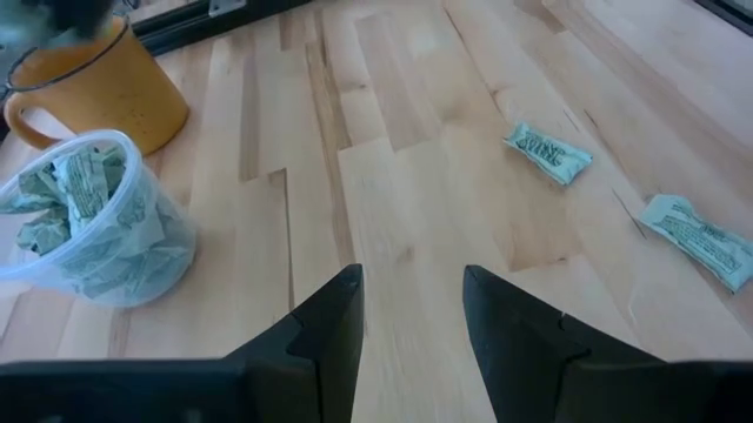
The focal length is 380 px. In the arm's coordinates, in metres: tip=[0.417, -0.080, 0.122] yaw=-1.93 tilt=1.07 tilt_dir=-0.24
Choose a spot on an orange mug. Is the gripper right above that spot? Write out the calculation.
Orange mug: pixel (98, 82)
Spot straight below the gripper: (447, 391)
Offset right in the picture ~ -0.245 m
Offset up in the picture ~ 0.224 m
Picture right, in the arm's axes = (cos(yaw), sin(yaw)) = (cos(-1.93), sin(-1.93)) = (-0.352, -0.936)
Picture up, in the arm's axes = (-sin(yaw), cos(yaw)) = (0.936, -0.352)
Move = offset right * picture right + offset up * picture up = -0.245 * (-0.352, -0.936) + 0.224 * (0.936, -0.352) = (0.296, 0.150) m
New position = tip + move = (0.417, -0.080) + (0.296, 0.150) = (0.713, 0.070) m
Distance to move = sqrt(0.296**2 + 0.150**2) = 0.332 m
Lined up (within 0.02 m)? 0.332 >= 0.02, so no
